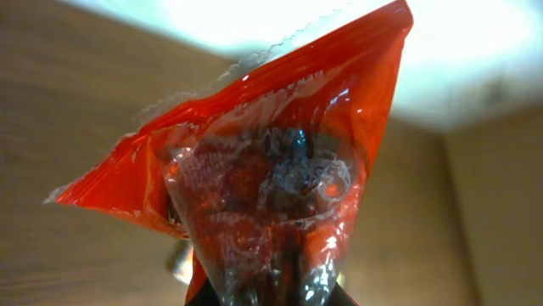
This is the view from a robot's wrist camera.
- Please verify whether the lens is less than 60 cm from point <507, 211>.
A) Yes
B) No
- B
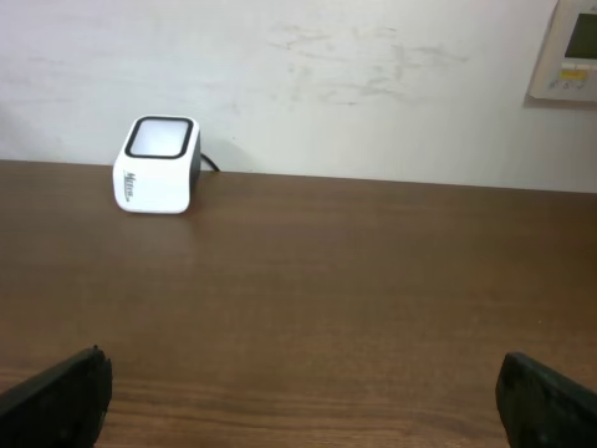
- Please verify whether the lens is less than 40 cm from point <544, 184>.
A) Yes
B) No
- B
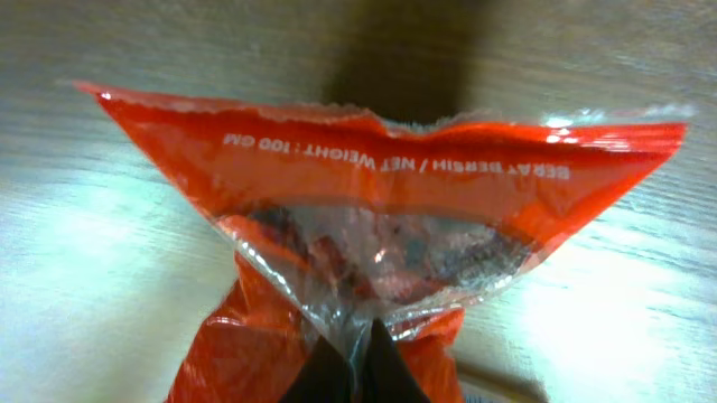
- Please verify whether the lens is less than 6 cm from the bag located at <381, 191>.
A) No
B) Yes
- A
